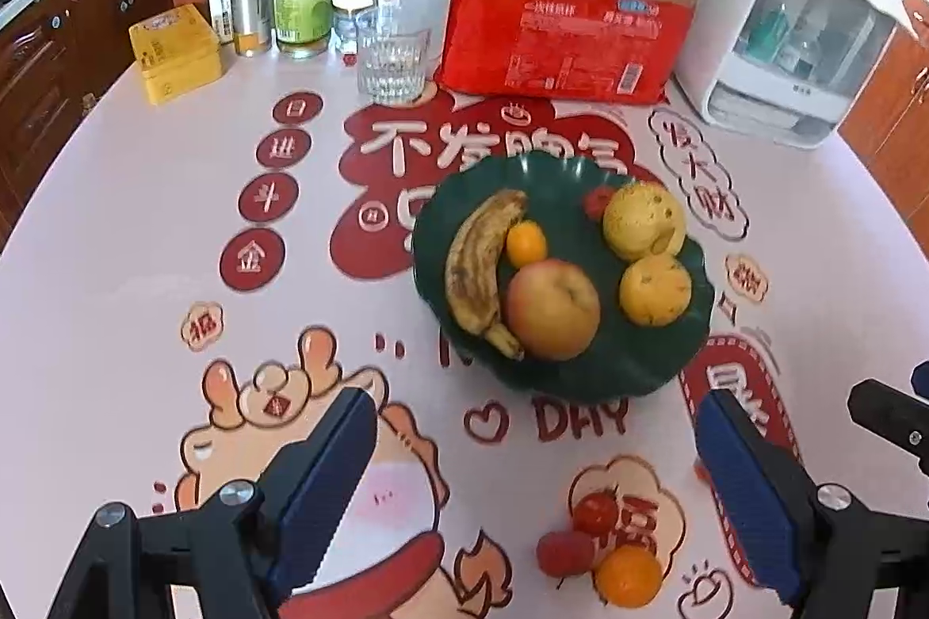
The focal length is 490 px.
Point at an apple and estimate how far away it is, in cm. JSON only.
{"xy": [553, 310], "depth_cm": 29.6}
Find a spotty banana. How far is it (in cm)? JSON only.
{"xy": [478, 258], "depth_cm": 33.0}
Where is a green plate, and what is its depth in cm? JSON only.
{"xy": [613, 373], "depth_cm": 32.8}
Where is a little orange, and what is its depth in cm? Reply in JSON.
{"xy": [527, 242], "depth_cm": 35.3}
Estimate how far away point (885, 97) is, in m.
1.655
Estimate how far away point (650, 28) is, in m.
0.483
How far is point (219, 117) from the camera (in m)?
0.421
